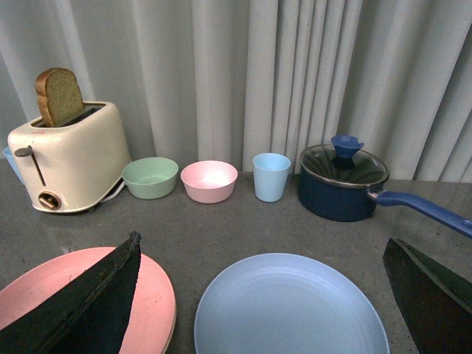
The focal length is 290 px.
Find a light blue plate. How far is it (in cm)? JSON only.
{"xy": [273, 302], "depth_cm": 39.2}
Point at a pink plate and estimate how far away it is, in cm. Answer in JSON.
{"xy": [148, 335], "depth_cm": 34.1}
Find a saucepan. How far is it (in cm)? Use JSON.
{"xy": [343, 181], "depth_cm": 51.2}
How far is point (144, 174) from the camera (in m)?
0.66
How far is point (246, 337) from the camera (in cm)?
35.0
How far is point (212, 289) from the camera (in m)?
0.38
